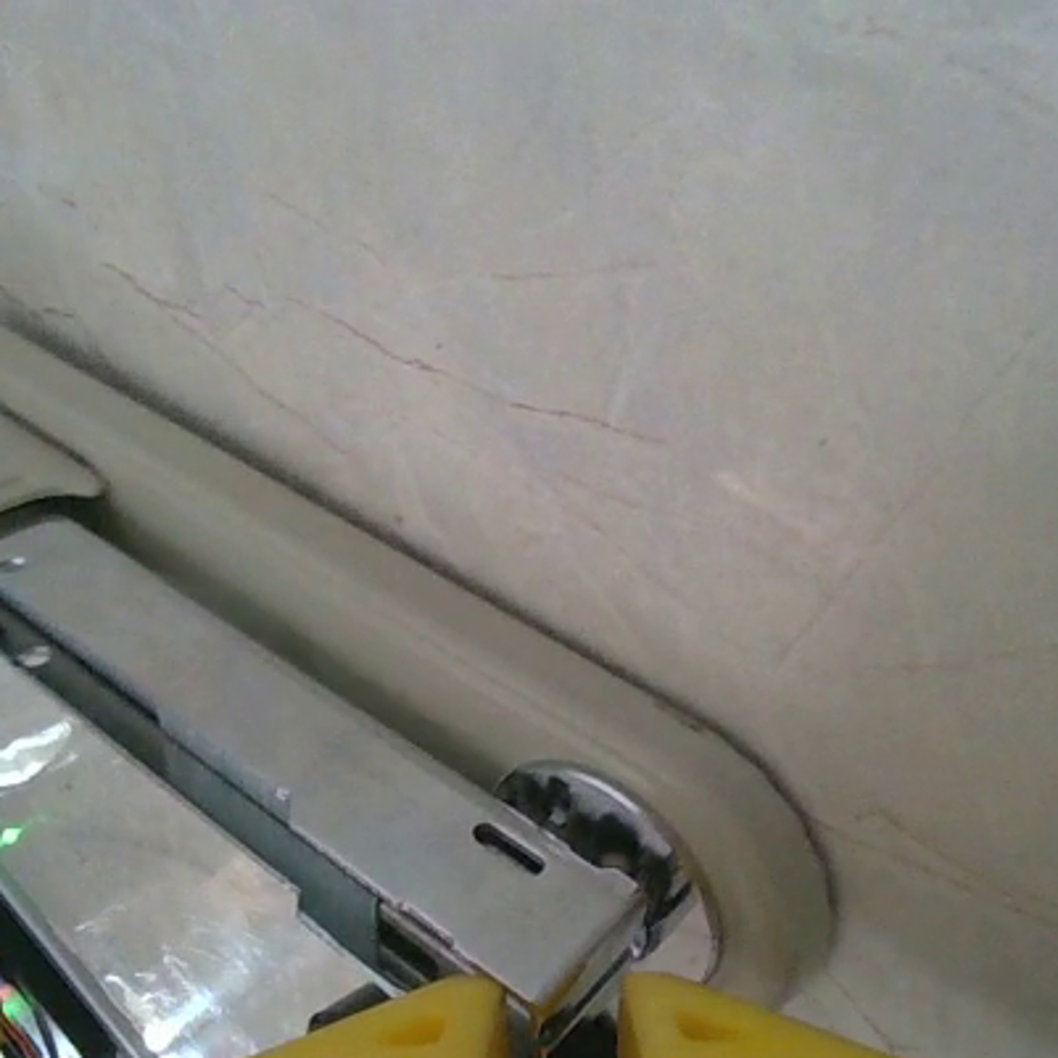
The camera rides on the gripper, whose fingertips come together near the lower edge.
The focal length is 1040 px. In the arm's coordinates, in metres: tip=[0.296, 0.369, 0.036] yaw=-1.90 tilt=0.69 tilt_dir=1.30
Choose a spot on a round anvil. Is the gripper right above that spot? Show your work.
Round anvil: at (626, 832)
Going straight down, the gripper lands at: (563, 1027)
Gap right in the picture ~ -0.002 m
Gap up in the picture ~ 0.014 m
Picture right, in the arm's axes = (cos(yaw), sin(yaw)) = (cos(-1.90), sin(-1.90)) = (-0.323, -0.946)
Picture up, in the arm's axes = (-sin(yaw), cos(yaw)) = (0.946, -0.323)
Move = gap right * picture right + gap up * picture up = -0.002 * (-0.323, -0.946) + 0.014 * (0.946, -0.323) = (0.014, -0.003) m
New position = tip + move = (0.296, 0.369) + (0.014, -0.003) = (0.310, 0.366) m
Distance to move = sqrt(0.014**2 + (-0.003)**2) = 0.014 m
Lined up (within 0.02 m)? 0.014 < 0.02, so yes
